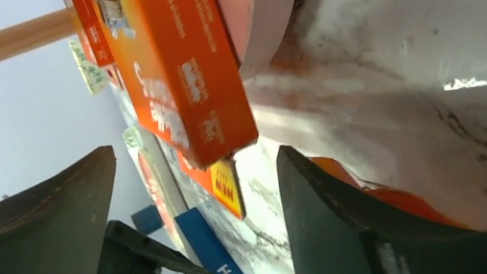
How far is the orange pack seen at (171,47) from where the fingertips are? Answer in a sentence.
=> I'd put it at 4.9cm.
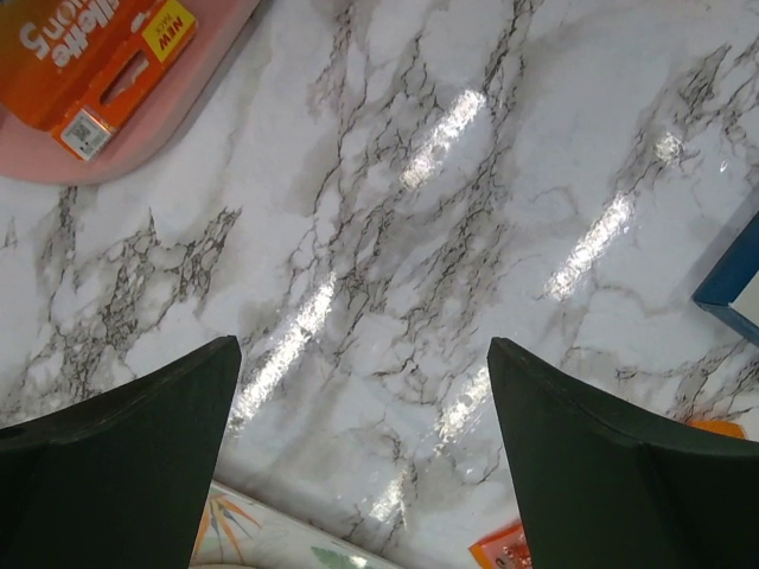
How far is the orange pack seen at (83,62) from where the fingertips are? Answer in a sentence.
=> I'd put it at 21.6cm.
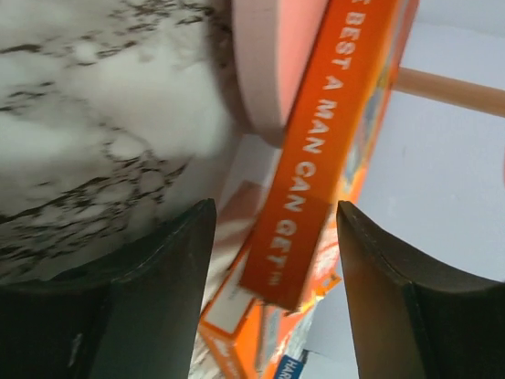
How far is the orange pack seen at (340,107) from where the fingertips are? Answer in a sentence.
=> I'd put it at 4.9cm.
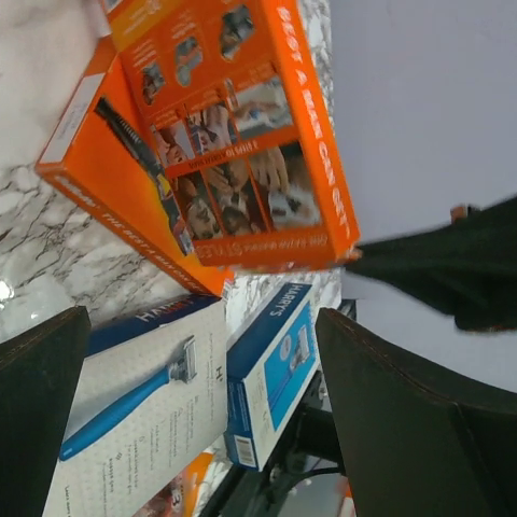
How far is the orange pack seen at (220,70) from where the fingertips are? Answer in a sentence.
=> I'd put it at 12.0cm.
